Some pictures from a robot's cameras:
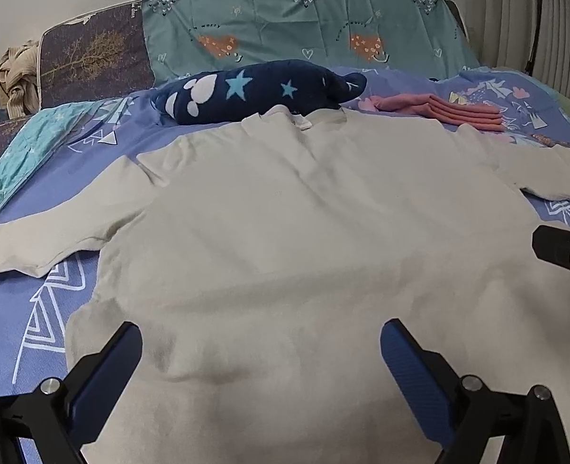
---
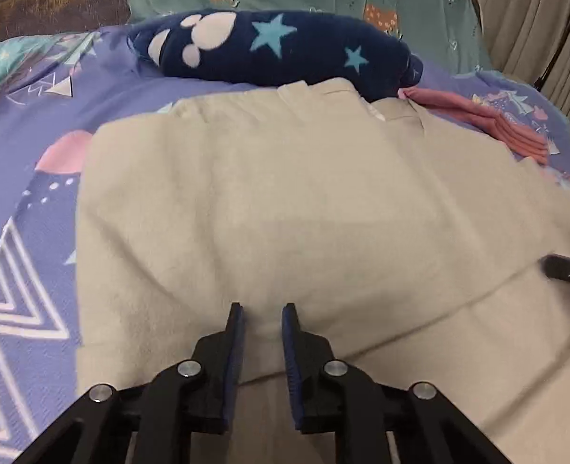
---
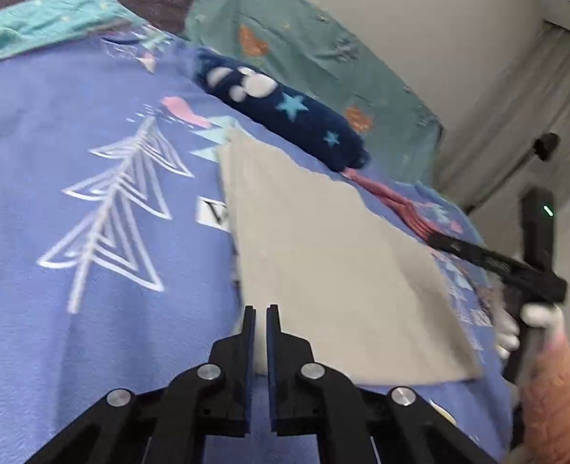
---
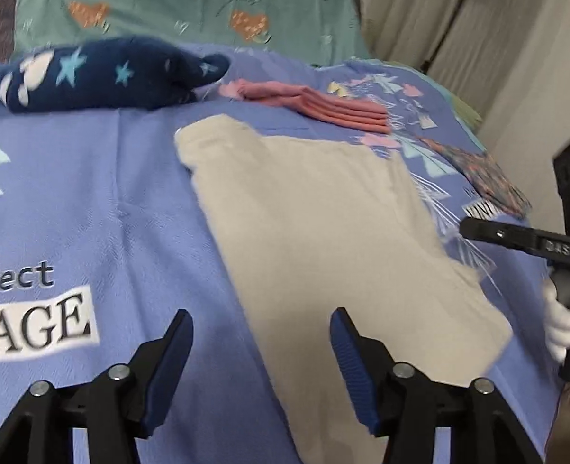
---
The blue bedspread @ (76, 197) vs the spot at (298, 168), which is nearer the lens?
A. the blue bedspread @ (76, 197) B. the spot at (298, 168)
A
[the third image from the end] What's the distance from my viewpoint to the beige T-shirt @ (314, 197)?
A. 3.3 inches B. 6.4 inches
B
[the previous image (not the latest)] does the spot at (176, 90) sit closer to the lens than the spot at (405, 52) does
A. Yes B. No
A
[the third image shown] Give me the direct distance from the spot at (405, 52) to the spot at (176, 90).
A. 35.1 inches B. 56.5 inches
B
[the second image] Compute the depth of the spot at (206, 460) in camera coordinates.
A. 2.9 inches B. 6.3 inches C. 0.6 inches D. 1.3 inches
A
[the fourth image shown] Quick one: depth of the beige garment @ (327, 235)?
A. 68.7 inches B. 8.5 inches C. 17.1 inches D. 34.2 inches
B
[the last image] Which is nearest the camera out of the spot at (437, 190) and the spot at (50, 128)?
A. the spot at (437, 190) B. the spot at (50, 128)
B
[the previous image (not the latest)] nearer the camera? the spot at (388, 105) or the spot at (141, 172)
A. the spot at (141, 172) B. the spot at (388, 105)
A
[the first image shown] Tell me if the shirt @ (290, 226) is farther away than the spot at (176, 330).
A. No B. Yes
B
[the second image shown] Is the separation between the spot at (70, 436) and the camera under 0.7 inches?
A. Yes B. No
B
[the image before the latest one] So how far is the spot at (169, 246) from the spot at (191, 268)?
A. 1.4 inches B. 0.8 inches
B
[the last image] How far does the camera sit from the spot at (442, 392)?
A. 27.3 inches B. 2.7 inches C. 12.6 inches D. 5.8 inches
B
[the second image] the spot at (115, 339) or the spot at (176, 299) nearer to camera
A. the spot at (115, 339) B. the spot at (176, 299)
A
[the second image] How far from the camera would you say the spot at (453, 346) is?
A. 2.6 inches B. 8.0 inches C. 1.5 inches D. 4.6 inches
D
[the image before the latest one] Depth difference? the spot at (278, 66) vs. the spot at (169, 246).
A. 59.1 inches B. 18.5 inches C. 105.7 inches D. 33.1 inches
D
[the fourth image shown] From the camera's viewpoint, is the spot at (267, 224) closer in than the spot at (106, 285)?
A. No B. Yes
A
